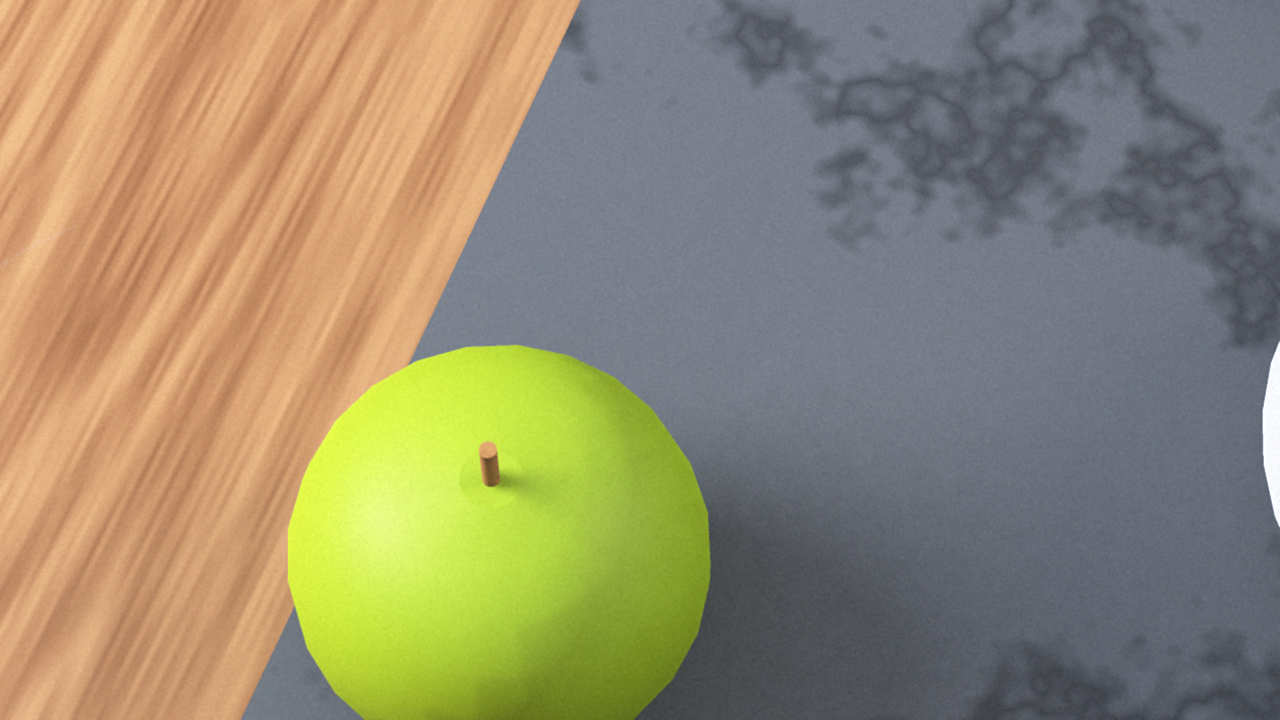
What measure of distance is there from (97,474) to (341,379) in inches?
1.63

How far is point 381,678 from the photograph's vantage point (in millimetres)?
460

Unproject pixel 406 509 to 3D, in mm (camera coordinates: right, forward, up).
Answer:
(-32, 456, -21)

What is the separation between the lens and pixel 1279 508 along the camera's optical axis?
0.480 m

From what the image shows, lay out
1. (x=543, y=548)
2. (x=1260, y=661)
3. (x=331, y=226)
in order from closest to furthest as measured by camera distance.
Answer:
(x=543, y=548)
(x=1260, y=661)
(x=331, y=226)

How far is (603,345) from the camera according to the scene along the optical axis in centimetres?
52.8

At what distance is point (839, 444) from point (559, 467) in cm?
7.6

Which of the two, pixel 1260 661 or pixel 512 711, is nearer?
pixel 512 711

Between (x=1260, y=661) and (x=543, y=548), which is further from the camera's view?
(x=1260, y=661)

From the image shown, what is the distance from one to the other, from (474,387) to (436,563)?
1.09 inches

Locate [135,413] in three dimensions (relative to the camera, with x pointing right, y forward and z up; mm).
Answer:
(-81, 524, -9)

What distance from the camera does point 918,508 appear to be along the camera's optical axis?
1.692 ft

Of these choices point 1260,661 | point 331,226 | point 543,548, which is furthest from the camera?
point 331,226

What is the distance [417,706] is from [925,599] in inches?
3.57

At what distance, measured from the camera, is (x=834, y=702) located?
50.2 cm

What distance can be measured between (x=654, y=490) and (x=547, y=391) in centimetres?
2.1

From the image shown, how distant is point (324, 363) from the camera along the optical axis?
527 millimetres

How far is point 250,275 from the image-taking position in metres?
0.534

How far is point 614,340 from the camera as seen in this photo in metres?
0.528

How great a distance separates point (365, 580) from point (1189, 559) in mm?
136

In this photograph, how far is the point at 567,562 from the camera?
0.454 meters

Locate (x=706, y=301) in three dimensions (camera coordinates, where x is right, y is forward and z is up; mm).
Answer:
(11, 531, 9)
